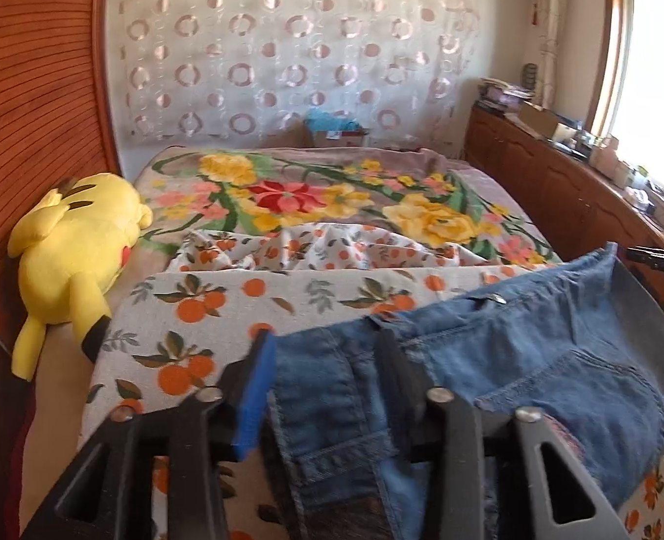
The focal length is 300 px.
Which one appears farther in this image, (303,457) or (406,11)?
(406,11)

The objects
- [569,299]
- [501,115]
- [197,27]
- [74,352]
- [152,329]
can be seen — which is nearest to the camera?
[152,329]

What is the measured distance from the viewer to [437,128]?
1.84m

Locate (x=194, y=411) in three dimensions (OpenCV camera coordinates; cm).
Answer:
(-3.6, 3.8, 6.7)

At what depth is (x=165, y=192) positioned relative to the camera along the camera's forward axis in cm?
75.9

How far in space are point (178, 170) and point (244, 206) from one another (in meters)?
0.33

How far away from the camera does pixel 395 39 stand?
1414mm

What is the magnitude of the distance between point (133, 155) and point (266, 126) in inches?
35.99

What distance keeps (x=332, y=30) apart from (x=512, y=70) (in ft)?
4.56

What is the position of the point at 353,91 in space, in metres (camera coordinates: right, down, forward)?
(0.140, -1.103, 1.640)

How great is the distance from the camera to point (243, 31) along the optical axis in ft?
4.08

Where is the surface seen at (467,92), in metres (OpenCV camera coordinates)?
(0.965, -1.240, 1.700)

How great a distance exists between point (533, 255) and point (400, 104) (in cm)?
137.0

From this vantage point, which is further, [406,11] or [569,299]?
[406,11]

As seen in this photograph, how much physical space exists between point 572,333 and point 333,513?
0.838 feet

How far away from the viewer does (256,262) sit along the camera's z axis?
60.5 centimetres

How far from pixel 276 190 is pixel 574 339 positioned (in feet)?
2.80

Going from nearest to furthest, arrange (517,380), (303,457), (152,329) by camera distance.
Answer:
1. (303,457)
2. (517,380)
3. (152,329)

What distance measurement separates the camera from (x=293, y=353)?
16.0 cm

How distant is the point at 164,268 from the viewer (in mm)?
517

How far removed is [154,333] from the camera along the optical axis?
0.668 ft

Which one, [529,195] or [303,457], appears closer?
[303,457]

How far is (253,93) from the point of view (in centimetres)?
151.9
